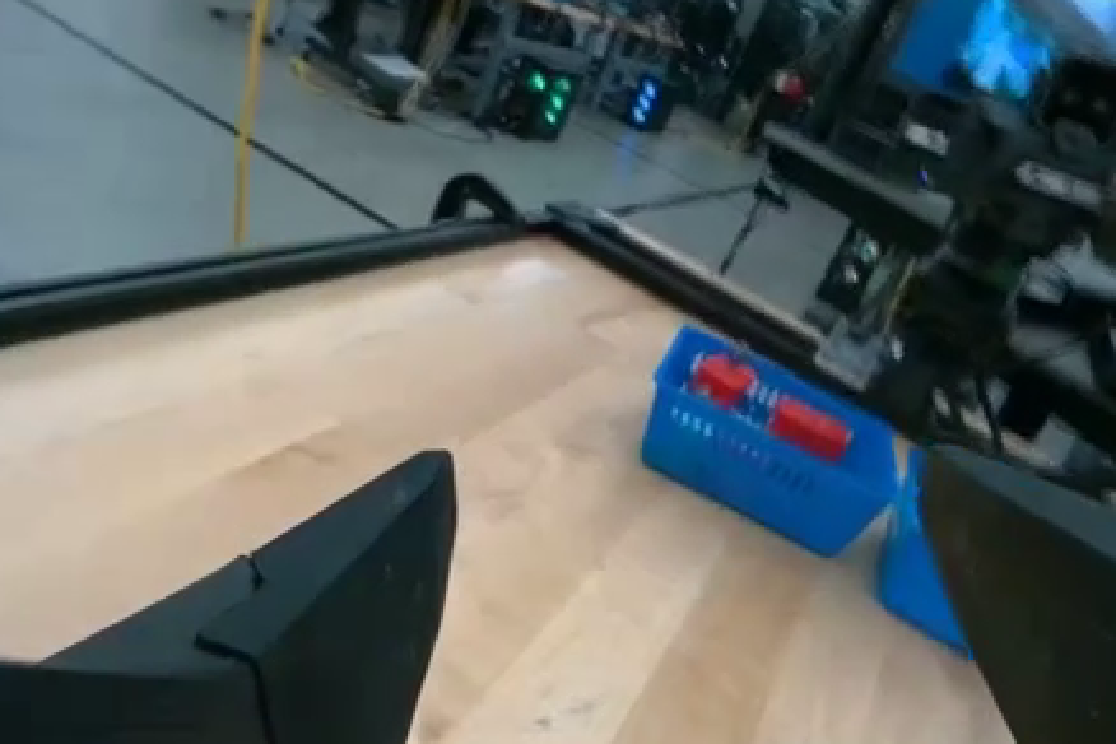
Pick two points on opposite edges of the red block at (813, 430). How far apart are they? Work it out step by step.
Physical size ≈ 4.5 cm
Edges: (775, 413), (846, 446)
Apparent size = sqrt((846 - 775)^2 + (446 - 413)^2) = 78 px
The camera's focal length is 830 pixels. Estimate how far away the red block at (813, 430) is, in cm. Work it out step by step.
Depth = focal length * physical size / apparent size = 830 * 4.5 / 78 = 47.9 cm
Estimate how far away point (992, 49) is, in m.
1.16
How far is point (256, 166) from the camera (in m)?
2.92
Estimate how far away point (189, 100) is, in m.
3.21
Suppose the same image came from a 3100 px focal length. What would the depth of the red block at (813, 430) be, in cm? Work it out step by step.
Depth = focal length * physical size / apparent size = 3100 * 4.5 / 78 = 178.8 cm
